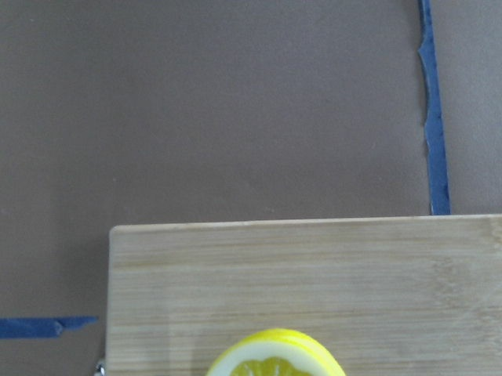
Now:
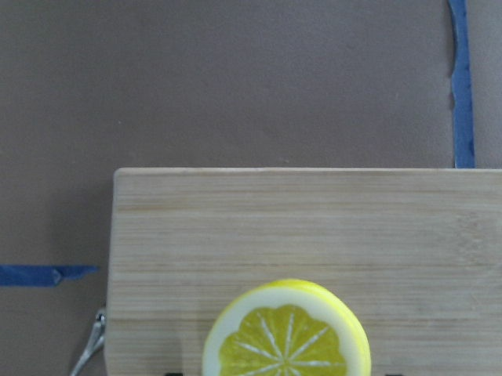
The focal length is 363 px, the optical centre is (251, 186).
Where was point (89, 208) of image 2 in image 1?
[87, 262]
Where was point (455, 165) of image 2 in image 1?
[431, 209]
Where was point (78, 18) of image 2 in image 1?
[74, 82]
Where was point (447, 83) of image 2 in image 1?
[421, 131]
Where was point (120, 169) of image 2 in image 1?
[115, 227]
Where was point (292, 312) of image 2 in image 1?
[277, 364]
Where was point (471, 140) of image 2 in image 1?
[445, 185]
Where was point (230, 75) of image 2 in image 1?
[217, 131]
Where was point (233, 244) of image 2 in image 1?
[222, 295]
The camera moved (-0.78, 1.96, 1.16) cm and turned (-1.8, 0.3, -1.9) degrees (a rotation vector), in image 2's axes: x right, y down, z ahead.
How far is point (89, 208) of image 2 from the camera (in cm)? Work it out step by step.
Match in image 1: (87, 262)
Lens distortion: small
Without the rotation = (87, 262) rotated by (1.8, -0.3, 1.9) degrees = (83, 245)
Disparity in y = 245 - 208 = 37 px
Pixels from centre = 245 - 186 = 59 px
Depth = (focal length * move down - pixels from centre * move ahead) / disparity = (363 * 1.96 - 59 * 1.16) / 37 = (711.48 - 68.44) / 37 = 643.04 / 37 = 17.4 cm
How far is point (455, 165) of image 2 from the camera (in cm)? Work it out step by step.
Match in image 1: (431, 209)
Lens distortion: small
Without the rotation = (431, 209) rotated by (1.8, -0.3, 1.9) degrees = (428, 203)
Disparity in y = 203 - 165 = 38 px
Pixels from centre = 203 - 186 = 17 px
Depth = (focal length * move down - pixels from centre * move ahead) / disparity = (363 * 1.96 - 17 * 1.16) / 38 = (711.48 - 19.72) / 38 = 691.76 / 38 = 18.2 cm
